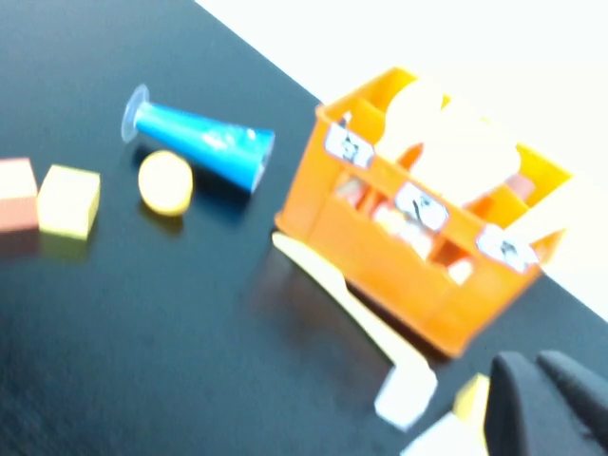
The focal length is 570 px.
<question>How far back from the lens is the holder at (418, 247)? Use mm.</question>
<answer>454 mm.</answer>
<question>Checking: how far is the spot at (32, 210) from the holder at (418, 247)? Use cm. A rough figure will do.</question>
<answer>30 cm.</answer>
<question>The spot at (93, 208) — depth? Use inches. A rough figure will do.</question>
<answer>18 in.</answer>
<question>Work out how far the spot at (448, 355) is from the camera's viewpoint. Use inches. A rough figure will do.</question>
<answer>20 in.</answer>
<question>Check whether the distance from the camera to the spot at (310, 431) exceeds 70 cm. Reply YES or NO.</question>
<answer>NO.</answer>
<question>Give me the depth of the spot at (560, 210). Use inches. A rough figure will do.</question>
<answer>17 in.</answer>
